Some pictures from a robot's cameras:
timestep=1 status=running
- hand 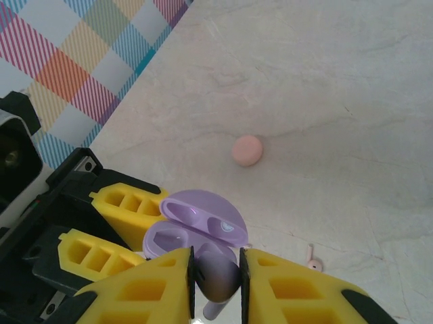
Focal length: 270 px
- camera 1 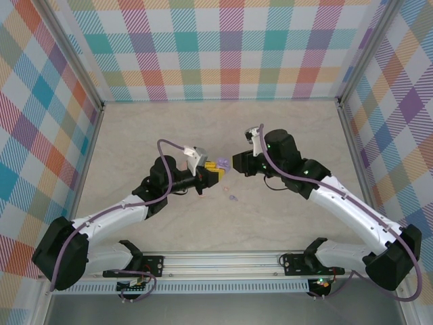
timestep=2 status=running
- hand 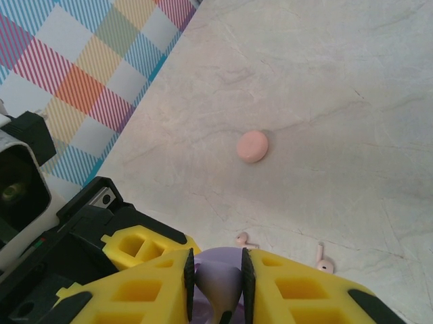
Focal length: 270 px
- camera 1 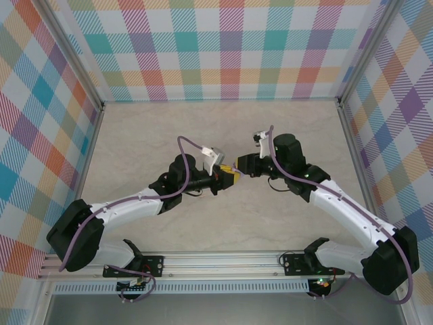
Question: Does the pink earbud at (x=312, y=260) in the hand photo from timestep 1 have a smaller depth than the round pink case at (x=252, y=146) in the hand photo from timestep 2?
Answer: Yes.

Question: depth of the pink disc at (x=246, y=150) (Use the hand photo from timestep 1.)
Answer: 0.405 meters.

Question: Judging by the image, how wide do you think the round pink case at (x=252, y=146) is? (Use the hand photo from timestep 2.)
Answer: 0.048 meters.

